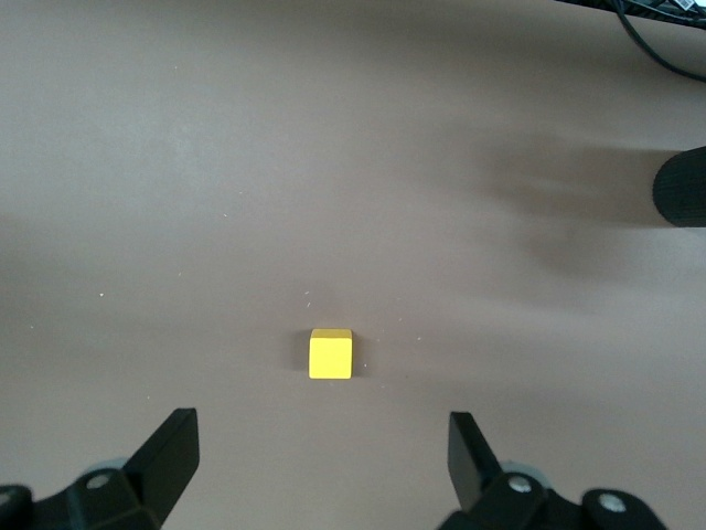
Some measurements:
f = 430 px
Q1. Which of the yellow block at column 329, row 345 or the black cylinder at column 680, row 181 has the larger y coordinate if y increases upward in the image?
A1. the black cylinder

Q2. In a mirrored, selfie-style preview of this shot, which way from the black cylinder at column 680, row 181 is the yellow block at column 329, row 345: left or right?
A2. right

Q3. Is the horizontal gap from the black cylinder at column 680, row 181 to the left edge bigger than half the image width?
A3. yes

